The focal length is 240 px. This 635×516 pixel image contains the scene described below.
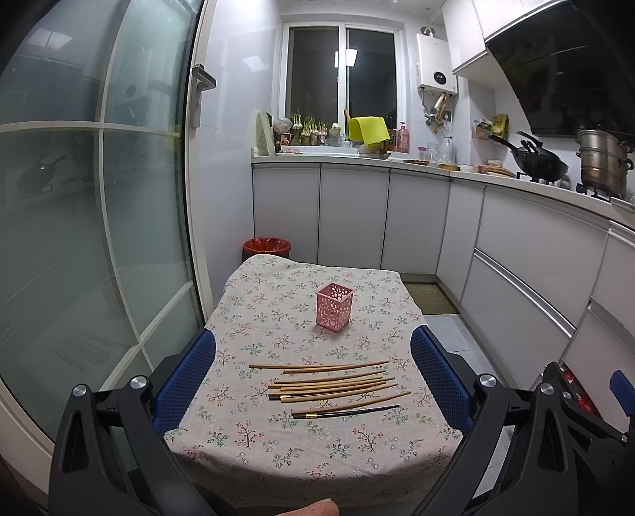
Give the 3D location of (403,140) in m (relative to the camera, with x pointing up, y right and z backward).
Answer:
(1.002, 0.731, -1.727)

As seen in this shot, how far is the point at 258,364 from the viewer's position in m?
0.501

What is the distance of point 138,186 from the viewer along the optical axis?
1.115 feet

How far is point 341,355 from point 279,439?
0.259 metres

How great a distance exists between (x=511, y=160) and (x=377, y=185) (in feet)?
3.554

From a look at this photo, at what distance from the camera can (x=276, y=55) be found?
1539 mm

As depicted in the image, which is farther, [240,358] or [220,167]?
[220,167]

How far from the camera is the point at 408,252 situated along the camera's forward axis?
4.892 feet

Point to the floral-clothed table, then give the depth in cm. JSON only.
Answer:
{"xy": [277, 449], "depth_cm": 31.1}

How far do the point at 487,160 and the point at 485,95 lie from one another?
1.836 ft

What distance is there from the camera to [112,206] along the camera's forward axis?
10.88 inches

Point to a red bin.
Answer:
[266, 247]

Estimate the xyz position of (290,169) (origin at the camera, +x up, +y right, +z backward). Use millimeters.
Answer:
(544, -136, -1347)

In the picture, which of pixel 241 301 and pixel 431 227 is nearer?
pixel 241 301

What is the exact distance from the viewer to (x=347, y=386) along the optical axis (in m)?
0.453

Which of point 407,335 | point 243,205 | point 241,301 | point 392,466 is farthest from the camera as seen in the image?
point 243,205

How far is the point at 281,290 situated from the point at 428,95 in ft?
6.339

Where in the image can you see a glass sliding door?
(91, 222)

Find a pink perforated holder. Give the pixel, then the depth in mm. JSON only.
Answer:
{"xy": [333, 306], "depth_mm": 604}

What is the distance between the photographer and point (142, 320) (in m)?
0.370

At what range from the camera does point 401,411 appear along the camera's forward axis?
38.2 centimetres
